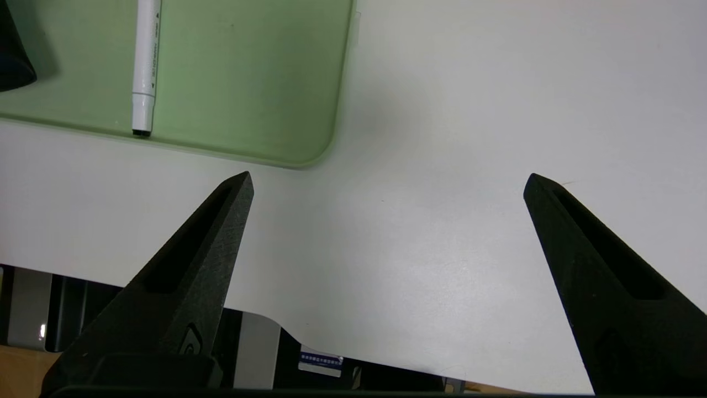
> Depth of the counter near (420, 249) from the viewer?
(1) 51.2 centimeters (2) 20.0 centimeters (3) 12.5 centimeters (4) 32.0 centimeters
4
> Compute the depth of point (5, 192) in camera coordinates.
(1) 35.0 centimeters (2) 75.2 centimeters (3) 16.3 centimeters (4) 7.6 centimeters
1
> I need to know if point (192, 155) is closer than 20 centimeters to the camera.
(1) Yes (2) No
2
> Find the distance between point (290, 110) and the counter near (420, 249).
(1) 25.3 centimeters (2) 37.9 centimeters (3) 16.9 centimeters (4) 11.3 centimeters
3
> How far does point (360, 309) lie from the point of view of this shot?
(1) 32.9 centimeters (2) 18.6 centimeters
1
